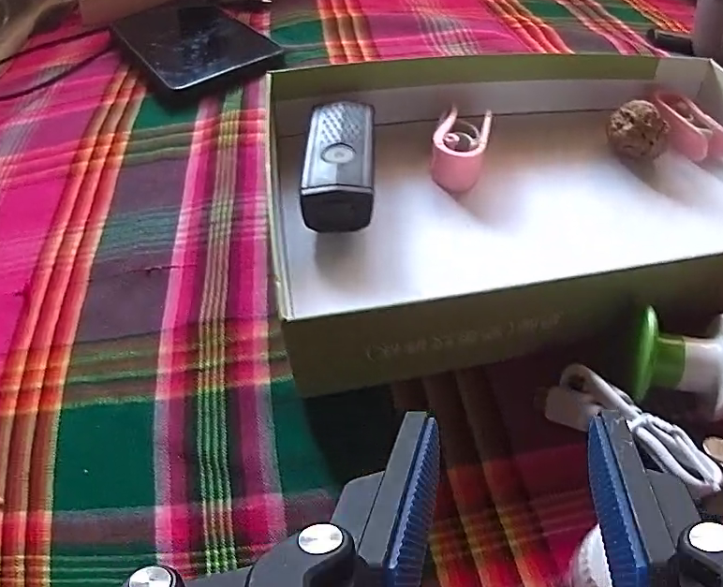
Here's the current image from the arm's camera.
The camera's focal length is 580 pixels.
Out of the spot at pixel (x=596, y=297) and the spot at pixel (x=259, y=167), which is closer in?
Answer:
The spot at pixel (x=596, y=297).
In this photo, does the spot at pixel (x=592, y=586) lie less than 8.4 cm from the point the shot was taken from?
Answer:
No.
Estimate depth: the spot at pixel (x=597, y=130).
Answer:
26.7 cm.
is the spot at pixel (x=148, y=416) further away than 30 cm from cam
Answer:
No.
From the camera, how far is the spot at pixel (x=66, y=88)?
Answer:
32.8 cm.
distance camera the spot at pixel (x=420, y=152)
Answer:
25.6 cm.
